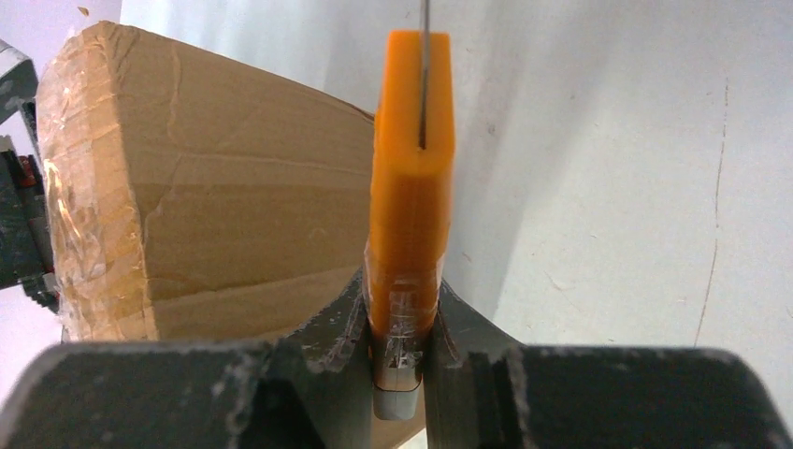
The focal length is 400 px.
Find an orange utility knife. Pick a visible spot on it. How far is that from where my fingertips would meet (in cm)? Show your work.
Where the fingertips would meet: at (397, 273), depth ~ 14.9 cm
Orange utility knife: at (414, 117), depth ~ 6.5 cm
Forward = object depth - fingertip depth = 6.5 - 14.9 = -8.4 cm
Right of the fingertips ~ 0.3 cm
Down from the fingertips ~ -3.5 cm
Straight-line distance = sqrt(forward**2 + right**2 + down**2) = sqrt((-8.4)**2 + 0.3**2 + (-3.5)**2) = 9.1 cm
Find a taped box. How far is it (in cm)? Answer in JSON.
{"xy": [208, 158], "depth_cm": 15.4}
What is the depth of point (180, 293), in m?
0.132
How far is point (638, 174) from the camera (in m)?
0.199
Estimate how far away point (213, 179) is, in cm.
15.4
